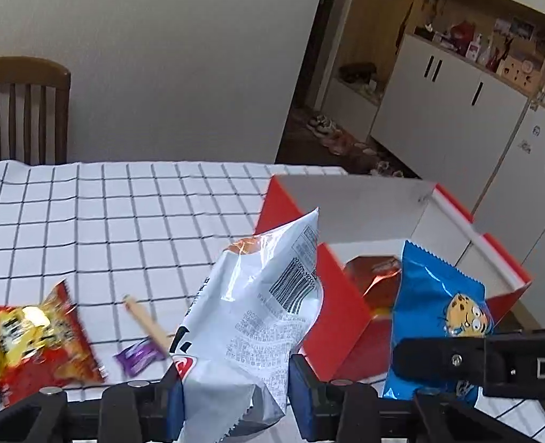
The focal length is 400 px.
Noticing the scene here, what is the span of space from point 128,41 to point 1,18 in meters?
0.385

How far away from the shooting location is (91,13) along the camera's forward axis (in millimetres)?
922

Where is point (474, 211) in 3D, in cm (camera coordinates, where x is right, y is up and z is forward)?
(110.2, 8.1, 199.0)

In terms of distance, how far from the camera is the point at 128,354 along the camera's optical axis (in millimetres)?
317

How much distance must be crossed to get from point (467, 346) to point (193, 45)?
1.178m

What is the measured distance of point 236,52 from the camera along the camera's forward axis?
1195 mm

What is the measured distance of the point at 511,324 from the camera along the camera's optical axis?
1.689 metres

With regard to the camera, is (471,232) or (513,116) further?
(513,116)

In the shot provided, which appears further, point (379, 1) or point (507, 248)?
point (379, 1)

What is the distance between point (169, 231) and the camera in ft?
1.550

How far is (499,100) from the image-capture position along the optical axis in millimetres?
1776

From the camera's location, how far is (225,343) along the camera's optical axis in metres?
0.125

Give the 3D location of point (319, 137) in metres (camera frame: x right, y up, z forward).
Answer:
(0.338, 0.604, 2.821)

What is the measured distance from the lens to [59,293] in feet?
1.003

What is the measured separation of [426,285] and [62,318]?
0.259 m

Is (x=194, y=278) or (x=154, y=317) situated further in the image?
(x=194, y=278)

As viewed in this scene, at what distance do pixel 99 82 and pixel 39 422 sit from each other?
1.181 m

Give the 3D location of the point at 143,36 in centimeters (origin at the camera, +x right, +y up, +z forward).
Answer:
(-35.8, 54.9, 103.4)

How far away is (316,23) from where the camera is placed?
111.74 inches

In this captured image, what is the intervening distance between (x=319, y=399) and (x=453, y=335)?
0.091 meters

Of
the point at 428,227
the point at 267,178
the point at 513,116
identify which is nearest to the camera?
the point at 428,227

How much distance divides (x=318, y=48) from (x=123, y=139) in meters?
2.265

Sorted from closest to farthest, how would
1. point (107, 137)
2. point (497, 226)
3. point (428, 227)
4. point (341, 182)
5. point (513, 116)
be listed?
point (341, 182) → point (428, 227) → point (107, 137) → point (513, 116) → point (497, 226)
